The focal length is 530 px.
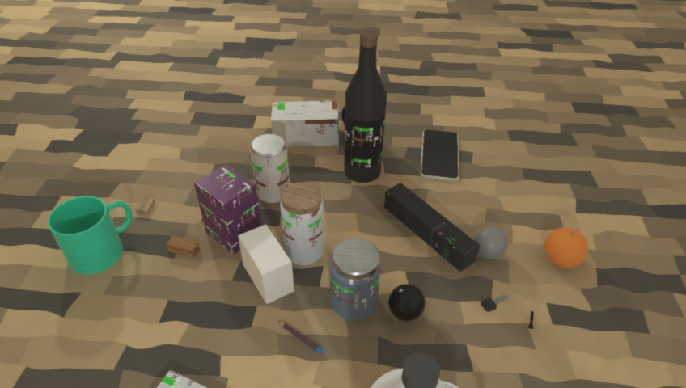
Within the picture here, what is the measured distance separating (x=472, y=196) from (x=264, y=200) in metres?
0.405

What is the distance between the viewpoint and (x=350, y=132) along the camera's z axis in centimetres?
99.1

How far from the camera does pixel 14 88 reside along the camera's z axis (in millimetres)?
1303

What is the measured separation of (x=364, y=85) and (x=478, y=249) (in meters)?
0.344

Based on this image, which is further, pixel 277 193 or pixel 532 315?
pixel 277 193

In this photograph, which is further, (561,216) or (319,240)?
(561,216)

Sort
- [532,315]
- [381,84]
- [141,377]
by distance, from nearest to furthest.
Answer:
1. [141,377]
2. [532,315]
3. [381,84]

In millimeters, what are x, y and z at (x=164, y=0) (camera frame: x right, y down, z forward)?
(-571, -620, 1691)

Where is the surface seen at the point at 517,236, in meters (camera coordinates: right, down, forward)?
(0.317, 0.077, 0.960)

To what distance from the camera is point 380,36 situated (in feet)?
4.998

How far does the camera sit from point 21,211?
0.994 meters

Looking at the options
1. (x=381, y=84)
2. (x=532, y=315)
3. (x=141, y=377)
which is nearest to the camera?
(x=141, y=377)

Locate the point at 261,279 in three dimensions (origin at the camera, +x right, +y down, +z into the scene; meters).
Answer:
(-0.124, 0.131, 0.809)

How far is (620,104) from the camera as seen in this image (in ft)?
4.195

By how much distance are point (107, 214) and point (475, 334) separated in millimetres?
618

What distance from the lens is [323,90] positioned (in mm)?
1313

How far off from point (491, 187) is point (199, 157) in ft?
1.989

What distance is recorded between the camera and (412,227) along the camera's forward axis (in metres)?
0.958

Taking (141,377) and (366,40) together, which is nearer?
(141,377)

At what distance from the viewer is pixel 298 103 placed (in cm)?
114.4

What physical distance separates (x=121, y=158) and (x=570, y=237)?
88.7cm

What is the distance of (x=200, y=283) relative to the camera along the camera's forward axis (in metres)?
0.876

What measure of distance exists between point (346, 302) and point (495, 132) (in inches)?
23.83
